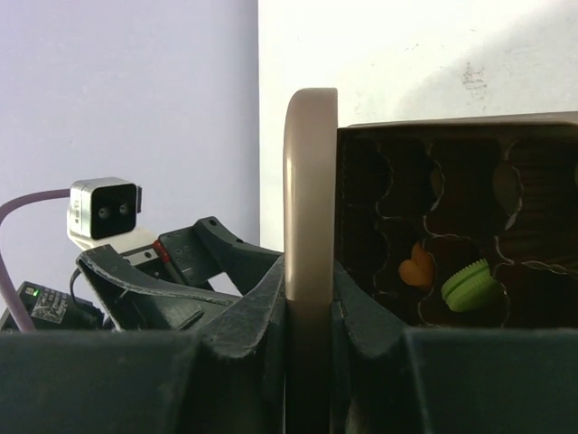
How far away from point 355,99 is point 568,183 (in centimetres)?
22.3

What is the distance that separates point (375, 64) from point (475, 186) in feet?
0.552

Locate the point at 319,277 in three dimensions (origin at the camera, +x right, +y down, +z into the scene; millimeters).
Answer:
(8, 15, 97)

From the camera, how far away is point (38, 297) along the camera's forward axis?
0.304 m

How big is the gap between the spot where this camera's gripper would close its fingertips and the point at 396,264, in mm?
86

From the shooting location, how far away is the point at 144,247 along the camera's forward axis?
312mm

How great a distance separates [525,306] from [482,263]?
0.022 m

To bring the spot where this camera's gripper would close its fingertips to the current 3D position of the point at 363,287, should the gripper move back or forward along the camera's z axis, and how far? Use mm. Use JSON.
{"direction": "forward", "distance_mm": 105}

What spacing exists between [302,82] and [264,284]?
38.7cm

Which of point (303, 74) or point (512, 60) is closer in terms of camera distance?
point (512, 60)

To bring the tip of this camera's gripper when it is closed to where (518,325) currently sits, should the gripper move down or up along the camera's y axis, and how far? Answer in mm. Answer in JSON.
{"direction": "down", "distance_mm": 24}

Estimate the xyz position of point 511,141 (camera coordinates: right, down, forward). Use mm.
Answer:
(76, -26, 128)

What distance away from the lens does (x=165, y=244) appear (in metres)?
0.318

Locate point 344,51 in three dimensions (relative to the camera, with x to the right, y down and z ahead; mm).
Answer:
(51, -150, 352)

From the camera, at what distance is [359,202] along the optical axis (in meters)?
0.250

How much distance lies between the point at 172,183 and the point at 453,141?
0.591m

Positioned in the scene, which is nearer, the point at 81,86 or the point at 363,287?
the point at 363,287

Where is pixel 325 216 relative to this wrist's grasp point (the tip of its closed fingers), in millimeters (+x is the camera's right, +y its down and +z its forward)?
(2, -18, -54)

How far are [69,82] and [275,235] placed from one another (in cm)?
39.1

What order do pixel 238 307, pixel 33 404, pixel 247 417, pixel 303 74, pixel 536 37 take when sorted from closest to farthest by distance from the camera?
pixel 33 404 → pixel 247 417 → pixel 238 307 → pixel 536 37 → pixel 303 74

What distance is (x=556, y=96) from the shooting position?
16.1 centimetres

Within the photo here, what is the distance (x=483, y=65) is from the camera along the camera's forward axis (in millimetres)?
199

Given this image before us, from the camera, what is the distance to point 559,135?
10.9 centimetres

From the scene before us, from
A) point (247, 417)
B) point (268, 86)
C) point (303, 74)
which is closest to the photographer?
point (247, 417)

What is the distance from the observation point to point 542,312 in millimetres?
141

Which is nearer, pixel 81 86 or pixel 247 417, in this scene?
pixel 247 417

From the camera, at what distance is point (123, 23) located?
0.619 metres
